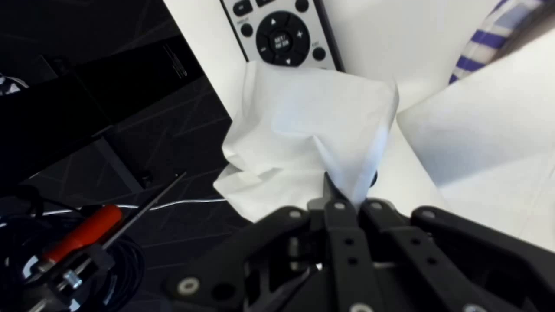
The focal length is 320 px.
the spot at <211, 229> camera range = 144 centimetres
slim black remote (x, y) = <282, 41>
